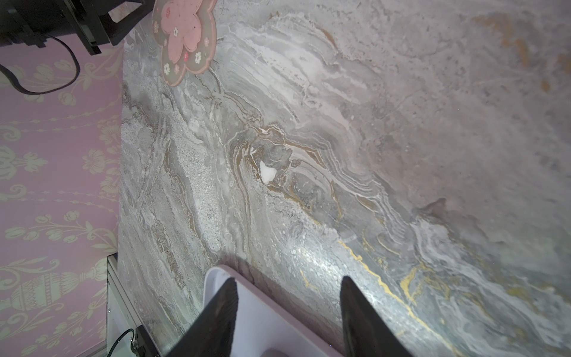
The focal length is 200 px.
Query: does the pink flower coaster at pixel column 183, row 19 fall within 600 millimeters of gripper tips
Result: Yes.
